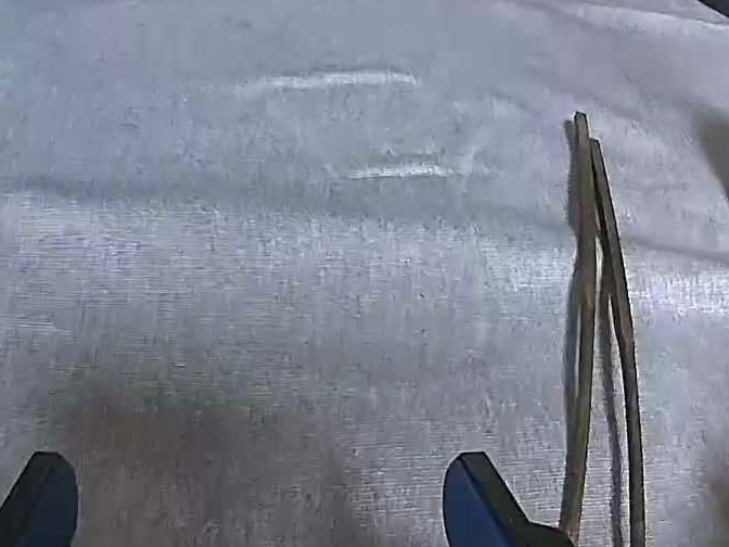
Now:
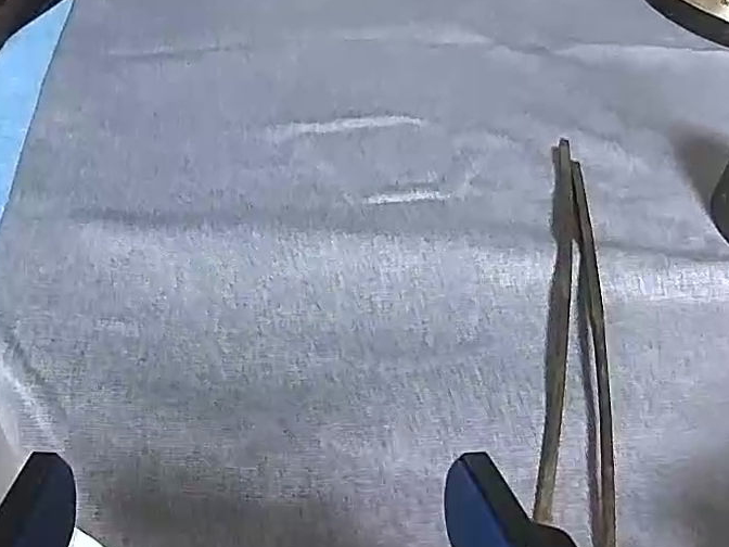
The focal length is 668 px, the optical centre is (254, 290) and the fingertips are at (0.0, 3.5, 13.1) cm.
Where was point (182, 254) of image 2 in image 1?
[127, 236]
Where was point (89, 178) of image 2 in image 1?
[19, 138]
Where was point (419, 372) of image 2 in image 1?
[417, 400]
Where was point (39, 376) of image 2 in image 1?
out of view
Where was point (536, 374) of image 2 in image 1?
[555, 401]
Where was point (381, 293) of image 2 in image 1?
[370, 293]
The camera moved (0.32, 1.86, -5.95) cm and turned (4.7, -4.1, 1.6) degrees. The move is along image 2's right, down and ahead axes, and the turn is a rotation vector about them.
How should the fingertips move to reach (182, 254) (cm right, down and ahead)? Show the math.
Match in image 1: (127, 236)
Lens distortion: small
Corrected for the turn = (127, 236) rotated by (-4.7, 4.1, -1.6) degrees = (176, 294)
Shift in y = 294 - 254 = 40 px
Pixels from centre = 294 - 290 = 4 px
Depth = (focal length * move down - pixels from centre * move ahead) / shift = (668 * 1.86 - 4 * (-5.95)) / 40 = (1242.48 - (-23.8)) / 40 = 1266.28 / 40 = 31.7 cm
Right of the camera = (x - centre x) * depth / focal length = (182 - 254) * 31.7 / 668 = -3.4 cm
Down from the camera = (y - centre y) * depth / focal length = (254 - 290) * 31.7 / 668 = -1.7 cm
From the fingertips = (right, down, depth) - fingertips = (-3.4, -1.7, 31.7) - (0.0, 3.5, 13.1) = (-3.4, -5.2, 18.6) cm
Would the fingertips close on that exact spot? no
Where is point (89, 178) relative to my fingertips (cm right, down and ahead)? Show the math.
Match in image 1: (19, 138)
Lens distortion: too large to triangulate
Depth: about 36.0 cm
Right of the camera: about -9.2 cm
Down from the camera: about -6.3 cm
From the fingertips = (right, down, depth) - fingertips = (-9.2, -6.3, 36.0) - (0.0, 3.5, 13.1) = (-9.2, -9.8, 22.9) cm
Would the fingertips close on that exact spot? no
